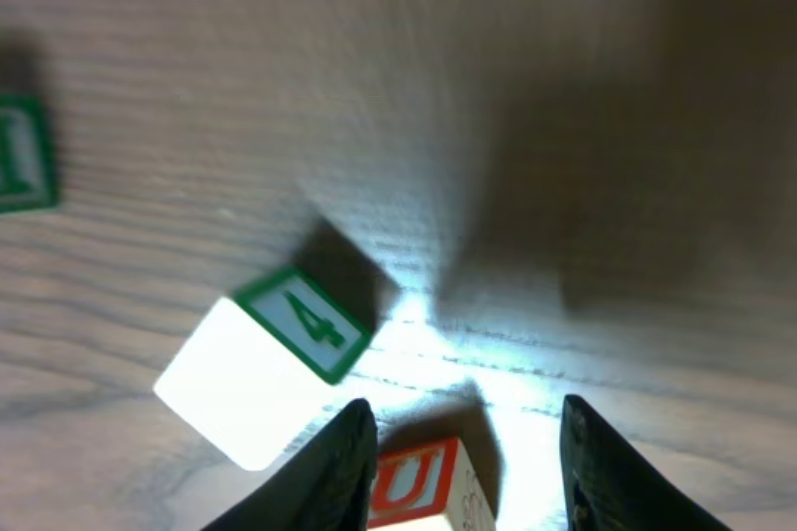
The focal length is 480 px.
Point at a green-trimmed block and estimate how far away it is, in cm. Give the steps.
Location: (22, 154)
Endpoints: (25, 96), (25, 210)
Size in the image = 210 - 96 = 114 px
Real size: about 2.9 cm
Depth = focal length * real size / size in the image = 480 * 2.9 / 114 = 12.2 cm
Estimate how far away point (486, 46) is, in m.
0.11
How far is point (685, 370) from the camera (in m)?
0.12
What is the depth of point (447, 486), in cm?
11.3
